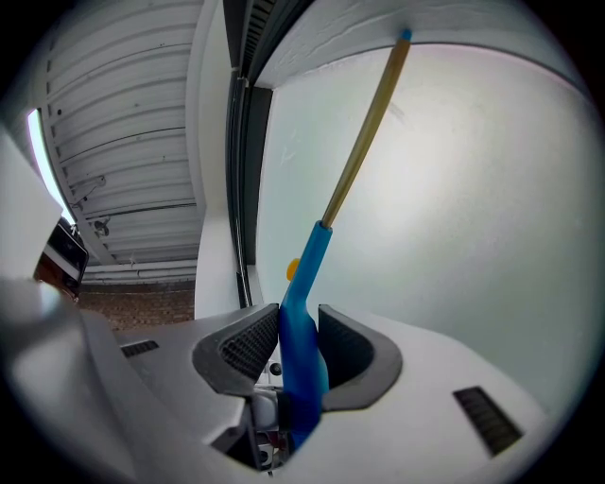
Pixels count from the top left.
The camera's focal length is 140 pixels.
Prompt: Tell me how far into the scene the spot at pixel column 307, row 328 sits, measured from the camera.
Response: 8.8 cm

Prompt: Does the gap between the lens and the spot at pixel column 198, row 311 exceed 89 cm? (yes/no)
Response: no

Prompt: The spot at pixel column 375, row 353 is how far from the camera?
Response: 4.3 cm

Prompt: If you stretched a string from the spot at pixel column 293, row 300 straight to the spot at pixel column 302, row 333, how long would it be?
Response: 2.3 cm

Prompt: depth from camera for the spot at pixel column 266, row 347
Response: 7.8 cm

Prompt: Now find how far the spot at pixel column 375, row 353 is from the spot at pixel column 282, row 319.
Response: 6.7 cm

